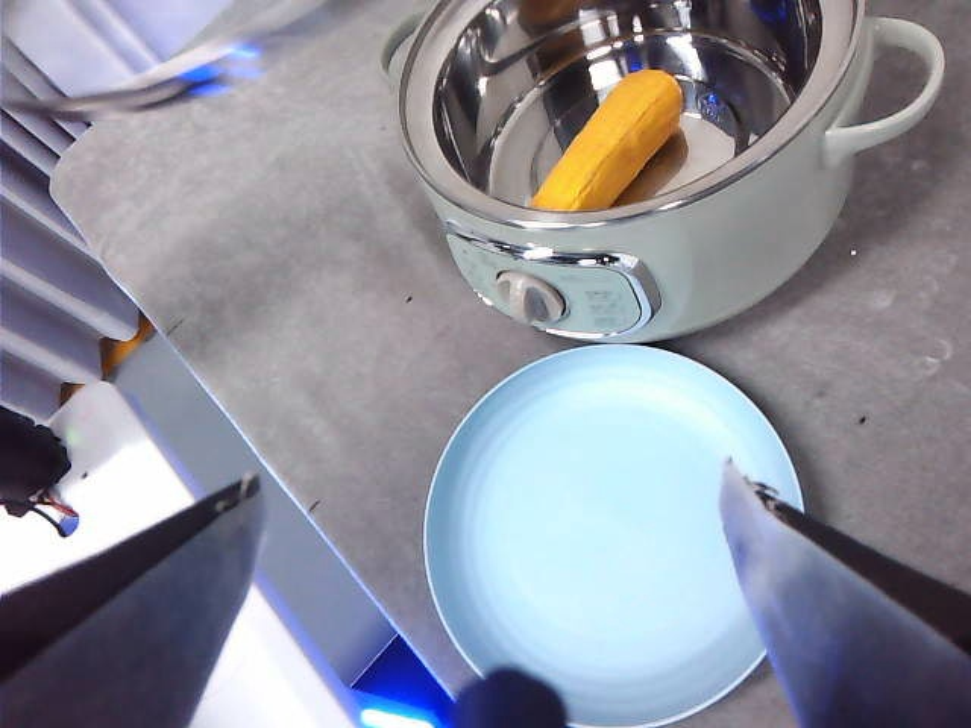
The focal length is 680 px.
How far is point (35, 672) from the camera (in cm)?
7.1
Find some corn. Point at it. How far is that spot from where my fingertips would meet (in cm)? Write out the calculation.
Where the fingertips would meet: pixel (497, 493), depth ~ 13.4 cm
Corn: pixel (610, 141), depth ~ 38.3 cm
Ahead = object depth - fingertip depth = 38.3 - 13.4 = 24.9 cm
Right of the fingertips ~ 6.3 cm
Down from the fingertips ~ -14.9 cm
Distance = sqrt(ahead**2 + right**2 + down**2) = sqrt(24.9**2 + 6.3**2 + (-14.9)**2) = 29.7 cm
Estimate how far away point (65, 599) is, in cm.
8.3
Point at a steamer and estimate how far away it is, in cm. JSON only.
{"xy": [637, 169], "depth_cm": 40.4}
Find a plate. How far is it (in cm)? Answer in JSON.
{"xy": [607, 525], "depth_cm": 37.5}
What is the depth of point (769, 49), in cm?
40.5
